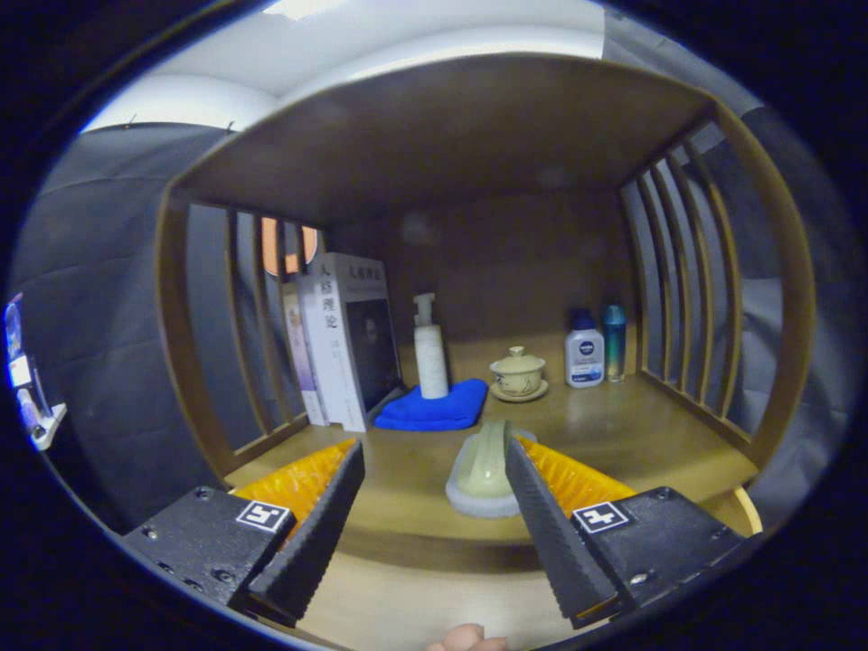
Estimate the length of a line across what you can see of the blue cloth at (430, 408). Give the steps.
True size ≈ 14.5 cm
Edges: (378, 416), (483, 401)
Size in the image = √((483 − 378)² + (416 − 401)²) = 106 px
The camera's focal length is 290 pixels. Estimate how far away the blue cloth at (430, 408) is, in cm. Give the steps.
Distance from the camera = focal length × true size / size in the image = 290 × 14.5 / 106 = 39.7 cm
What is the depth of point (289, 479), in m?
0.09
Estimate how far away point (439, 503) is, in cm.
20.3
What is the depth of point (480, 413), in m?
0.39
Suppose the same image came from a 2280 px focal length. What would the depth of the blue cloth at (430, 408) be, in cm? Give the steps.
Distance from the camera = focal length × true size / size in the image = 2280 × 14.5 / 106 = 311.9 cm
